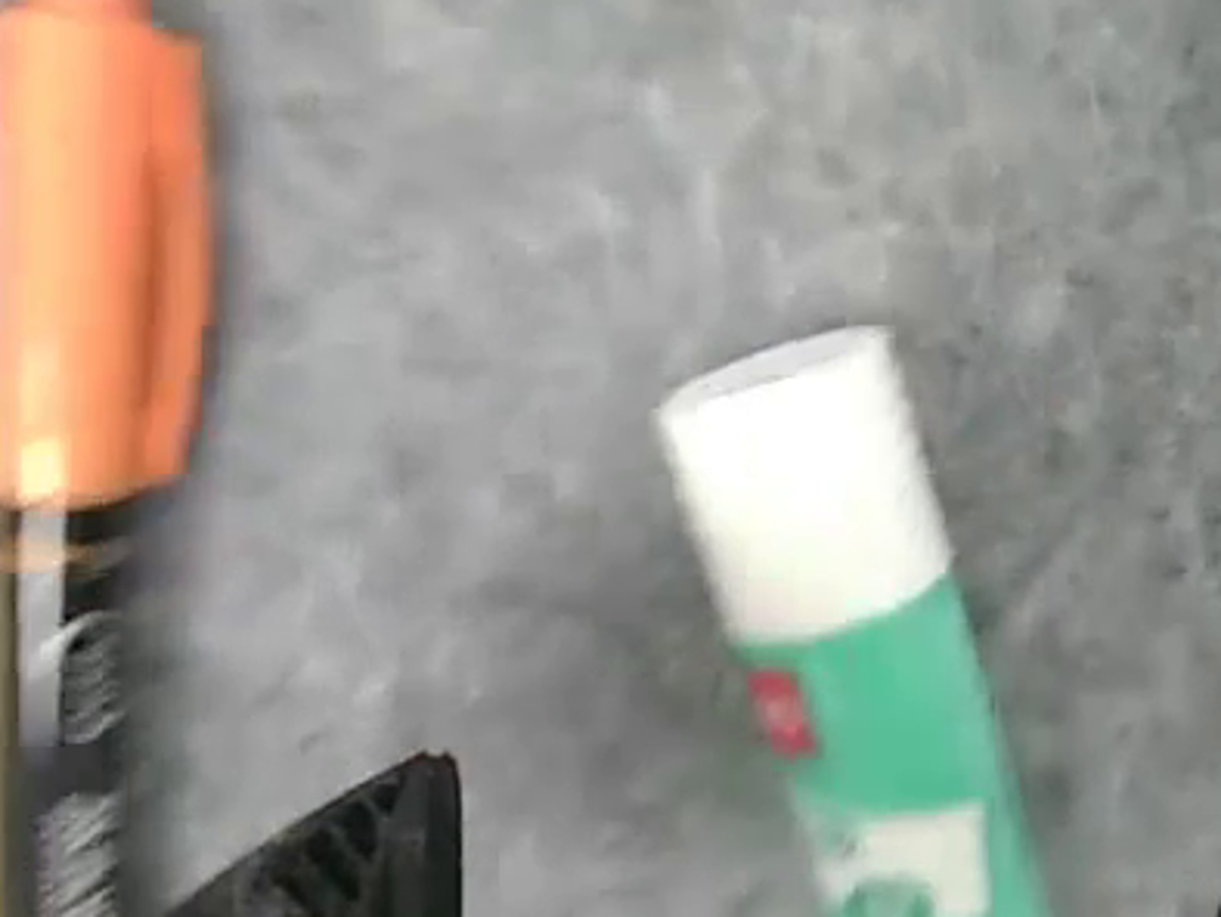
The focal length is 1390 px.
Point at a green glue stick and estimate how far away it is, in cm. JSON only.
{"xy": [791, 447], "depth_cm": 12.0}
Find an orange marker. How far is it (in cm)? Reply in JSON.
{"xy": [97, 193], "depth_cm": 12.1}
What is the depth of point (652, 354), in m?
0.135
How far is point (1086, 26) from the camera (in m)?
0.131
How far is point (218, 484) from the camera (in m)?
0.135
